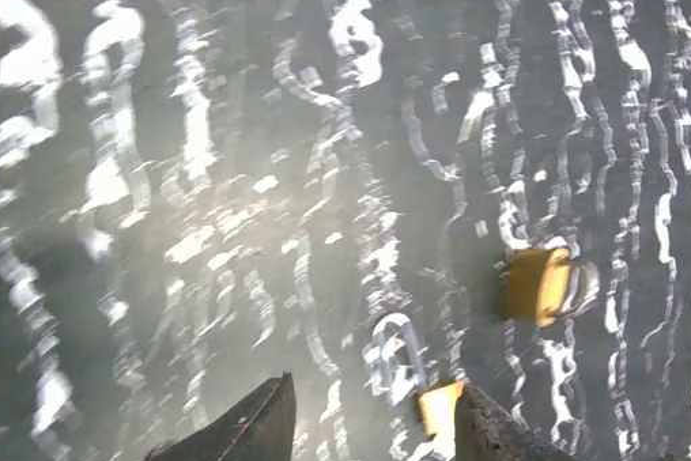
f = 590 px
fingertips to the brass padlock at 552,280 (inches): 9.6
